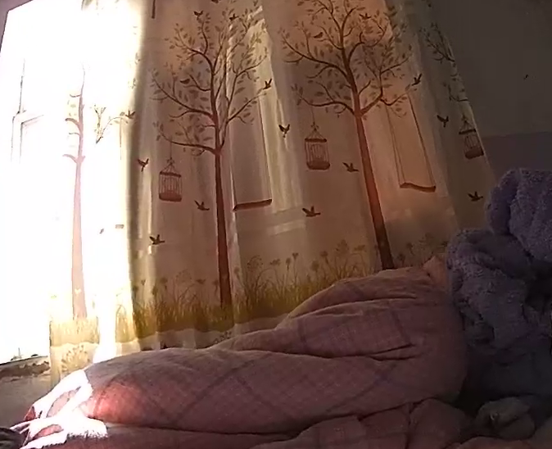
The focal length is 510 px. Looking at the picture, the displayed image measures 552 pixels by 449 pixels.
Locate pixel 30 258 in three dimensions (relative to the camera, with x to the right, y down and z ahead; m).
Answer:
(-0.878, 0.079, 1.651)

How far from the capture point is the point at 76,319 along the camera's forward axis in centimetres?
148.1

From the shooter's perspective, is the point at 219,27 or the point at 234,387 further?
the point at 219,27

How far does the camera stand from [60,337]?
146.9cm

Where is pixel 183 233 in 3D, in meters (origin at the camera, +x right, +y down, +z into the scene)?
(-0.291, 0.023, 1.570)

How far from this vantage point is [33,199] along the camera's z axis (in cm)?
171.0

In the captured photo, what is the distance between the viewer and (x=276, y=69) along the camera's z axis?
156.4cm

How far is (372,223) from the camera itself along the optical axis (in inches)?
59.29

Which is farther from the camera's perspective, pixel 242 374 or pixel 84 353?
pixel 84 353

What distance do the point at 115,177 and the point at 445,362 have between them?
1.273m

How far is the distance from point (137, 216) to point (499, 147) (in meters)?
1.196

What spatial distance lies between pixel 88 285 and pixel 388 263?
3.073ft

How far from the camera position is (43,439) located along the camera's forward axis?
0.606 metres

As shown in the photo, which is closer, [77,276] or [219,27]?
[77,276]

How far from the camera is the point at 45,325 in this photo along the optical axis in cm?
158.3

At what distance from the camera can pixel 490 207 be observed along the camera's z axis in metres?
0.638

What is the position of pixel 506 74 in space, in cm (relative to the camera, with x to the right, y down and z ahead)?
(79.7, -58.2, 164.1)

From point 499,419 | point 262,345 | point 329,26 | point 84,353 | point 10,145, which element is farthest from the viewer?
point 10,145

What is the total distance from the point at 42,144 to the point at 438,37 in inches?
62.42

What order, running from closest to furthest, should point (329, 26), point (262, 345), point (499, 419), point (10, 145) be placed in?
point (499, 419) < point (262, 345) < point (329, 26) < point (10, 145)

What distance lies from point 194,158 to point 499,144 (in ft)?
3.336

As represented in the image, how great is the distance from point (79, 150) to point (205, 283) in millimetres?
647

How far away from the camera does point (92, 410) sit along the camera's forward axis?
26.34 inches
